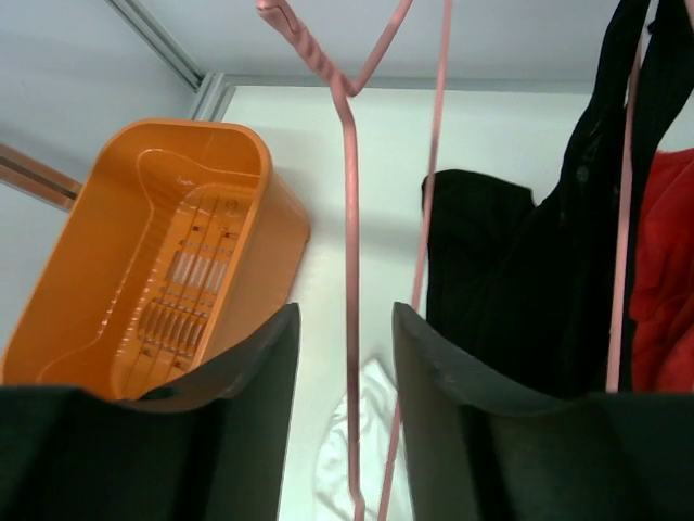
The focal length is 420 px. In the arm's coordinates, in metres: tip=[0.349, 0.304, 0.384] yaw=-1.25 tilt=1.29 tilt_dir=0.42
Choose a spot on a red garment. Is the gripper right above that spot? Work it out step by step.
Red garment: pixel (662, 308)
Spot straight below the gripper: (457, 400)
Gap right in the picture: about 0.195 m
Gap up in the picture: about 0.067 m
Picture right, in the arm's axes = (cos(yaw), sin(yaw)) = (cos(-1.25), sin(-1.25)) = (0.315, -0.949)
Picture up, in the arm's axes = (-sin(yaw), cos(yaw)) = (0.949, 0.315)
Move = gap right * picture right + gap up * picture up = 0.195 * (0.315, -0.949) + 0.067 * (0.949, 0.315) = (0.125, -0.164) m
Target = tip + move = (0.349, 0.304) + (0.125, -0.164) = (0.474, 0.140) m
Distance to move = sqrt(0.125^2 + (-0.164)^2) = 0.206 m
Lined up (within 0.02 m)? 0.206 >= 0.02, so no
